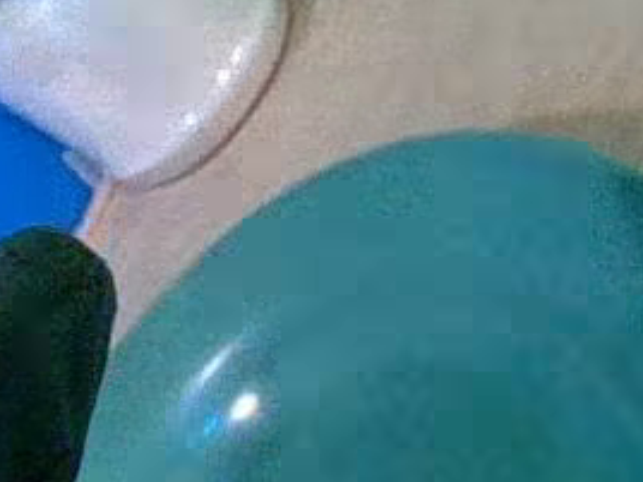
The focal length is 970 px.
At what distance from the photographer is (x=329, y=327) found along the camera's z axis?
0.22m

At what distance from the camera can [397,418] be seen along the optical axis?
0.20 metres

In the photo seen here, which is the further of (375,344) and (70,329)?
(375,344)

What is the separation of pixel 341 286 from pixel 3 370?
146 millimetres

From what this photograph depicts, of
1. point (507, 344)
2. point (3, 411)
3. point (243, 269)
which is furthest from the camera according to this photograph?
point (243, 269)

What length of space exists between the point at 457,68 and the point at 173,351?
113 mm

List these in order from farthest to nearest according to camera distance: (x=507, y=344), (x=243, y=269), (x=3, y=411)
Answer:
(x=243, y=269)
(x=507, y=344)
(x=3, y=411)

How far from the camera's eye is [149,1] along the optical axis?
12.60 inches

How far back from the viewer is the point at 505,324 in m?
0.19

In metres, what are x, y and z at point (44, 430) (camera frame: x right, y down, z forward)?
(-0.023, 0.016, 0.085)

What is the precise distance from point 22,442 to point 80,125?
266 mm

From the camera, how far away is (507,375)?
0.18m

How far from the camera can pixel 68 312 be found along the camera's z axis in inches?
3.60

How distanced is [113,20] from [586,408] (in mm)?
213

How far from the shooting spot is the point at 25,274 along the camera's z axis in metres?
0.09

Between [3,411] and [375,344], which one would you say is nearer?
[3,411]

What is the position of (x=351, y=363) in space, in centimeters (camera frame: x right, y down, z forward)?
(0.7, 2.7, 21.8)

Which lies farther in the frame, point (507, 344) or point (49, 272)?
point (507, 344)

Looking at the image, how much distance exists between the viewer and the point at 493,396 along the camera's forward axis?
0.18 m

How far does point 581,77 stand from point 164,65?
0.15 m

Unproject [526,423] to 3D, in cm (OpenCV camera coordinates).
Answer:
(3.7, 3.3, 17.6)

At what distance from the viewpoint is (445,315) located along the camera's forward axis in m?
0.20

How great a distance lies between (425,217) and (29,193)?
0.808 feet
